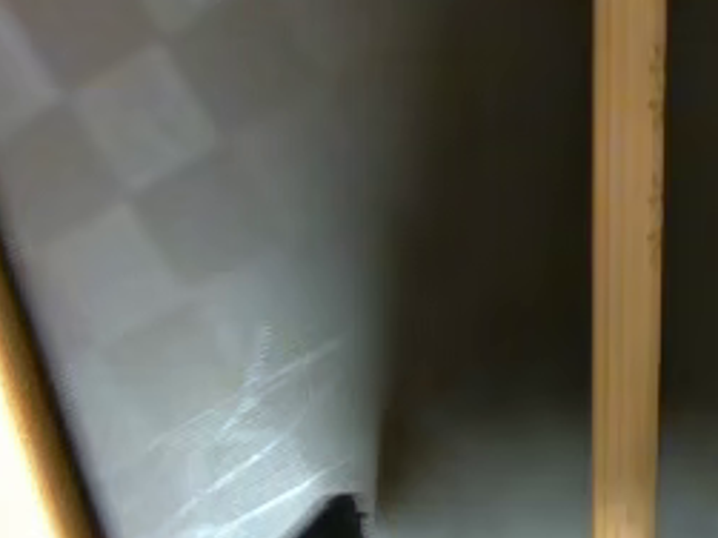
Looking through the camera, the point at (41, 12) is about eleven centimetres away.
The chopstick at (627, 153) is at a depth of nine centimetres.
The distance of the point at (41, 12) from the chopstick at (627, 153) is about seven centimetres.
